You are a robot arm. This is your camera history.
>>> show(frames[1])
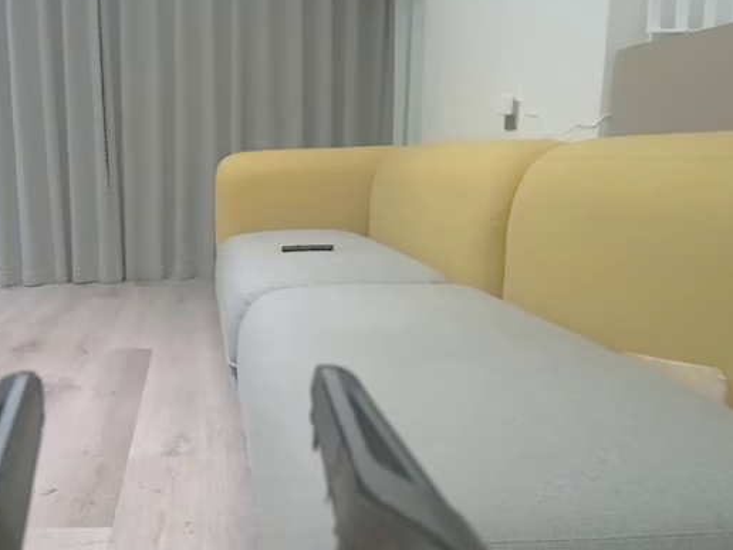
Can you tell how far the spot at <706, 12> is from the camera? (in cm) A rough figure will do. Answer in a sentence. The range from the camera to the spot at <706, 12> is 194 cm.
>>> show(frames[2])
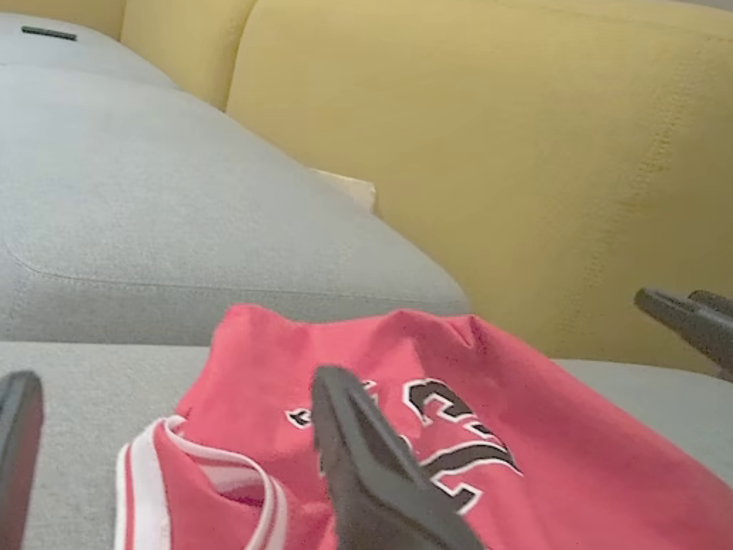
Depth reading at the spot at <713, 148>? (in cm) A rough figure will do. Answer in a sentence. The spot at <713, 148> sits 79 cm from the camera.
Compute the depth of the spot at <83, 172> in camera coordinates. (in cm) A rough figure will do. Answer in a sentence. The range from the camera to the spot at <83, 172> is 77 cm.
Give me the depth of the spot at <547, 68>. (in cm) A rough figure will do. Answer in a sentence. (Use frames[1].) The range from the camera to the spot at <547, 68> is 223 cm.
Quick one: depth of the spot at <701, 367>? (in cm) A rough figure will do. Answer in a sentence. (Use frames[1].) Looking through the camera, the spot at <701, 367> is about 110 cm away.
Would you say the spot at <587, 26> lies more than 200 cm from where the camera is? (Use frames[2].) no
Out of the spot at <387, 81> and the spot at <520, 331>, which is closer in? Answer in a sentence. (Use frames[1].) Out of the spot at <387, 81> and the spot at <520, 331>, closest to the camera is the spot at <520, 331>.
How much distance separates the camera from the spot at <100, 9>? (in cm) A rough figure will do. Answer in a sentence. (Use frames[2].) Looking through the camera, the spot at <100, 9> is about 255 cm away.
